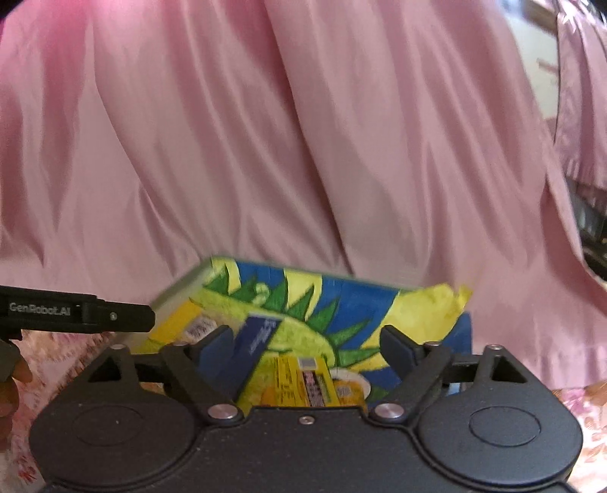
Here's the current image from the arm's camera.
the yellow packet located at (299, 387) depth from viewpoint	22.5 cm
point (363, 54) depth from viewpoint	25.4 cm
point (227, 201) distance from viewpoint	39.3 cm
